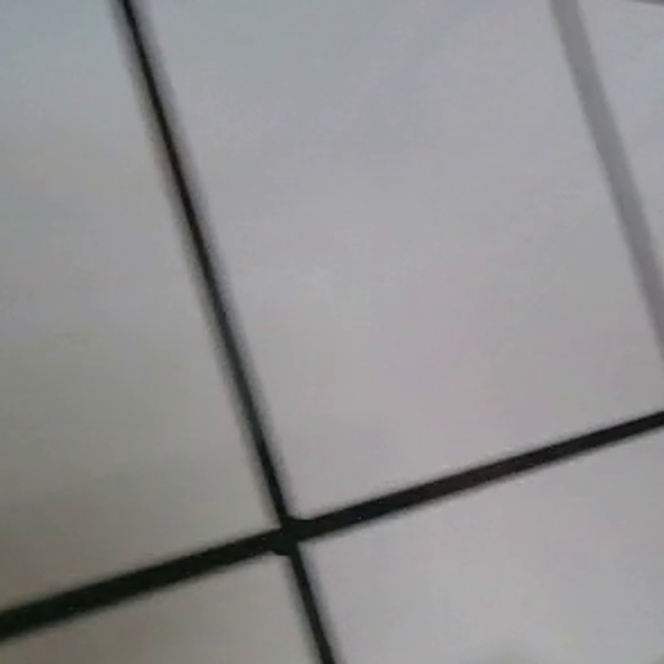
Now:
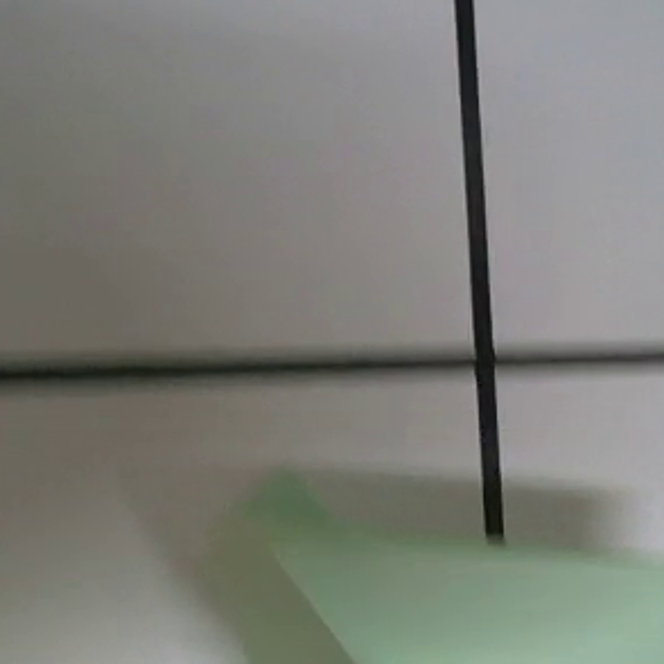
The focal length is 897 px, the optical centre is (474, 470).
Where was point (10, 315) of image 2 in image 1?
out of view
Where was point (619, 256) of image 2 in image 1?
out of view
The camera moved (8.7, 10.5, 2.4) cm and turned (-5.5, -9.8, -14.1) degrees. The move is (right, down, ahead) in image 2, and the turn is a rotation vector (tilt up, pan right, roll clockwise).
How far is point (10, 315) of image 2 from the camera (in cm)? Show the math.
Match in image 1: out of view, so can't triangulate
Estimated depth ≈ 12.6 cm
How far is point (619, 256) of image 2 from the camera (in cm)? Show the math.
Match in image 1: out of view, so can't triangulate
Estimated depth ≈ 17.7 cm
